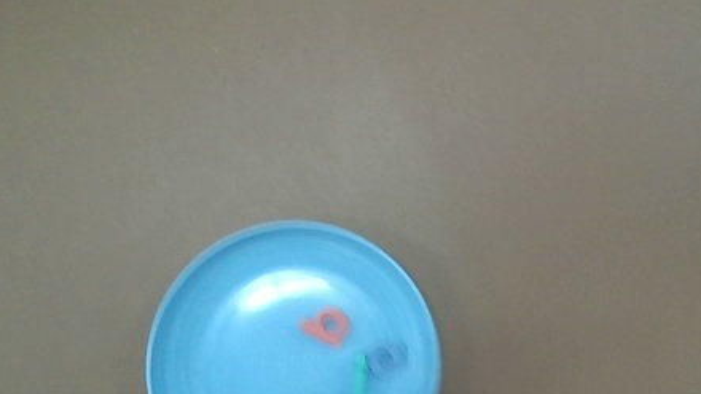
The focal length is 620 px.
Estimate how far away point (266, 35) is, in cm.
45.1
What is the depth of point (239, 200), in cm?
44.6
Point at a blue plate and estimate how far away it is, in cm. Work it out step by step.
Pixel: (295, 358)
Endpoints: (147, 368), (438, 368)
Size in the image = 438 - 147 = 291 px
True size ~ 19.8 cm
Distance = focal length * true size / size in the image = 620 * 19.8 / 291 = 42.2 cm
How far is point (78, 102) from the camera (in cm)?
43.4
